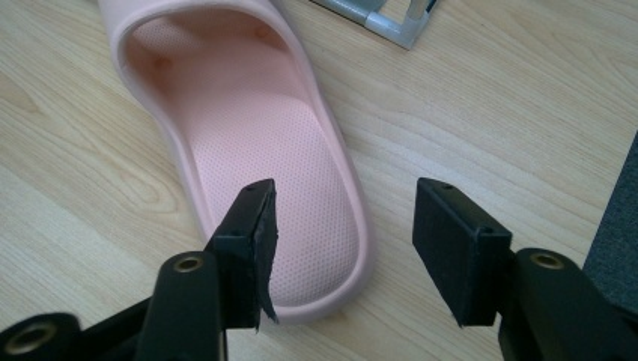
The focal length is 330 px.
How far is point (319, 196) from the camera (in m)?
0.164
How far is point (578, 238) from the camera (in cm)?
18.9
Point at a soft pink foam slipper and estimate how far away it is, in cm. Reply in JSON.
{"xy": [214, 68], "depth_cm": 20.0}
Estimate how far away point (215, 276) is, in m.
0.064
